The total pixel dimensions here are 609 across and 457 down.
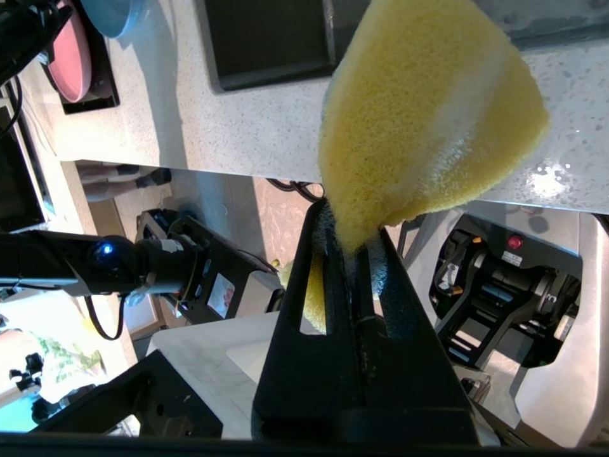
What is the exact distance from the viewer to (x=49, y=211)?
1.304m

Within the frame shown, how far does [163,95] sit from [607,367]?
1.040m

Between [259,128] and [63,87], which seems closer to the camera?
[259,128]

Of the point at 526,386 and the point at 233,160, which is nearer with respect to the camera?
the point at 233,160

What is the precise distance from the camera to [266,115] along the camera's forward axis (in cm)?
44.5

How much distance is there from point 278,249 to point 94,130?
1.253 metres

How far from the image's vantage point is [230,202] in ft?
7.231

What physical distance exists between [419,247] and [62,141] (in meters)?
0.967

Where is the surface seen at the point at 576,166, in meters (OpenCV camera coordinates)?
(0.172, -0.039, 0.256)

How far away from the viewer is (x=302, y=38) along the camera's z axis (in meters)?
0.595

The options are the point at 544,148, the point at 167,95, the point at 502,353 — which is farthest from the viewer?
the point at 502,353

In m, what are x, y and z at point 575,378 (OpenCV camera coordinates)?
(0.624, 0.345, 0.928)

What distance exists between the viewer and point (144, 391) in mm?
310

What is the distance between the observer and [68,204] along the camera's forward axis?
3.838ft

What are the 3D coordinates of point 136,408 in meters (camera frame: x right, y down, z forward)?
(-0.130, 0.139, 0.311)

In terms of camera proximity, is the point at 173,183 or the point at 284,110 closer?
the point at 284,110

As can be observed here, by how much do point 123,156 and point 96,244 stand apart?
0.265 metres

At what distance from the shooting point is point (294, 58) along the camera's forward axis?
593mm

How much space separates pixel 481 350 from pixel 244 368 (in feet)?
2.384

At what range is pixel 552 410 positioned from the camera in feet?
3.267

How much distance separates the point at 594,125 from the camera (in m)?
0.242

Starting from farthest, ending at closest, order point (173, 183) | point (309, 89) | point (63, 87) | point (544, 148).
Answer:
point (173, 183) → point (63, 87) → point (309, 89) → point (544, 148)

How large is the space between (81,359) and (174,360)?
5.204ft
